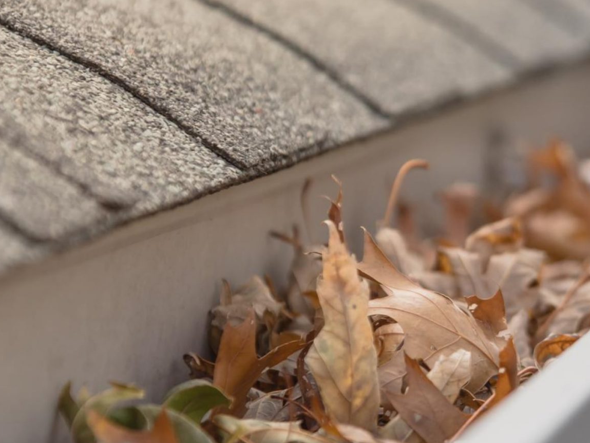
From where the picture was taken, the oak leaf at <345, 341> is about 826 millimetres away.
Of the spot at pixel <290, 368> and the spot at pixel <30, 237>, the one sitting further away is the spot at pixel <290, 368>.
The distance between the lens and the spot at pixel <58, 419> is 814 millimetres.
